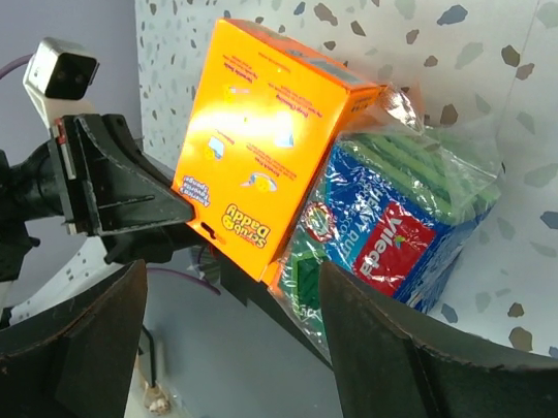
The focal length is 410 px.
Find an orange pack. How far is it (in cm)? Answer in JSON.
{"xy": [274, 99], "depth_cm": 24.5}
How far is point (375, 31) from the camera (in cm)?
31.4
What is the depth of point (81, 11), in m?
0.660
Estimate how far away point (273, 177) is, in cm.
26.0
